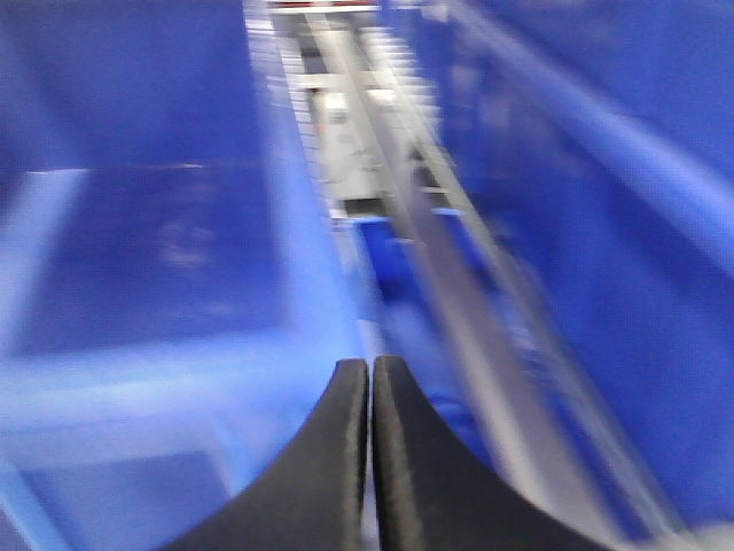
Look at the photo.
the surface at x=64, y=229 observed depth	20.0 inches
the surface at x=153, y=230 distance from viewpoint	20.0 inches
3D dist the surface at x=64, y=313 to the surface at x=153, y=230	4.5 inches
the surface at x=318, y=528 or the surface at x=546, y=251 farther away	the surface at x=546, y=251
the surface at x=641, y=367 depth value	12.9 inches
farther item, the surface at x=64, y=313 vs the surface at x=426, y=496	the surface at x=64, y=313
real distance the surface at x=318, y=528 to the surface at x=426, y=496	0.6 inches
